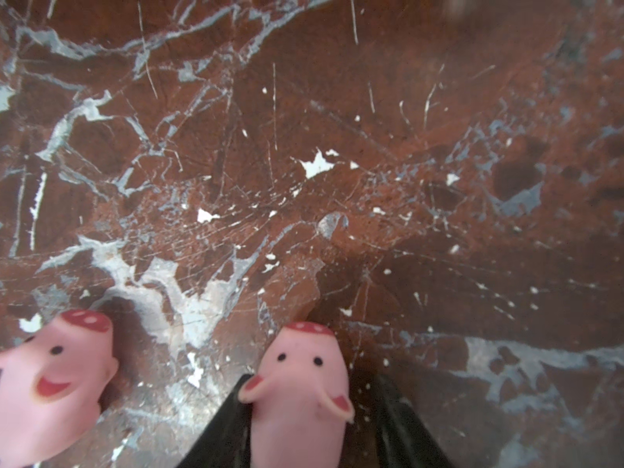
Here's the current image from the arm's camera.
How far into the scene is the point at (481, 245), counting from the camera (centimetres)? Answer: Around 9.8 centimetres.
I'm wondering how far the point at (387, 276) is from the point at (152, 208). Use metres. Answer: It's about 0.100 metres.
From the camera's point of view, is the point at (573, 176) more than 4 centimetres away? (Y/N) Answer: Y.
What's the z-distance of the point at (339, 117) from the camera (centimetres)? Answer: Roughly 10.7 centimetres from the viewpoint.
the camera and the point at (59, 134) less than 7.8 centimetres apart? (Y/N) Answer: N.
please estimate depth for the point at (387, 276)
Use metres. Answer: It's roughly 0.100 metres from the lens.
